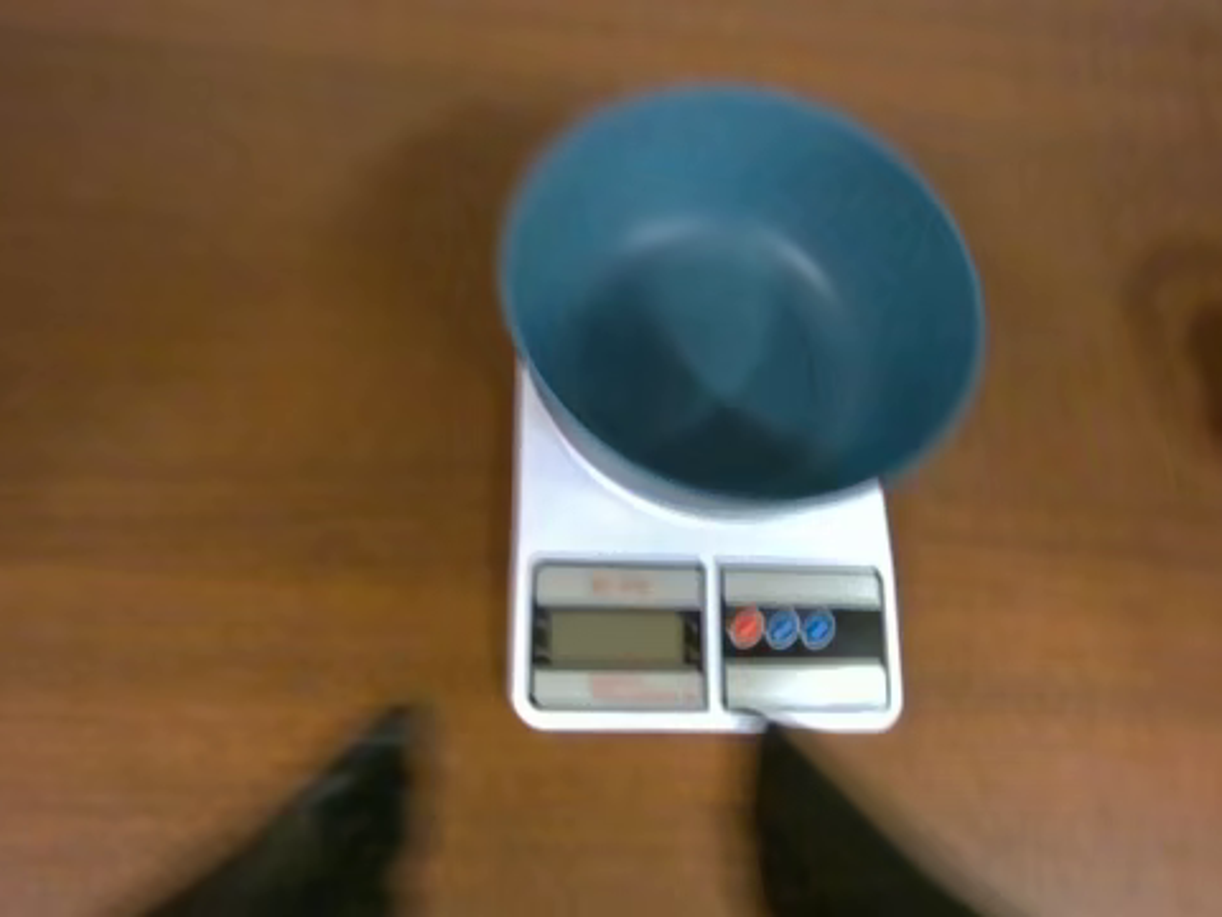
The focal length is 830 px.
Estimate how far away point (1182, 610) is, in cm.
36.9
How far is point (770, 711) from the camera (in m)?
0.32
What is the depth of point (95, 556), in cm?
32.3
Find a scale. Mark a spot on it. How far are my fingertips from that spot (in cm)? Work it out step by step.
Where the fingertips would meet: pixel (586, 752), depth ≈ 9.5 cm
Scale: pixel (703, 622), depth ≈ 32.2 cm
Forward = object depth − fingertip depth = 32.2 − 9.5 = 22.7 cm
Right of the fingertips ≈ 4.3 cm
Down from the fingertips ≈ 3.0 cm
Distance = √(forward² + right² + down²) = √(22.7² + 4.3² + 3.0²) = 23.3 cm
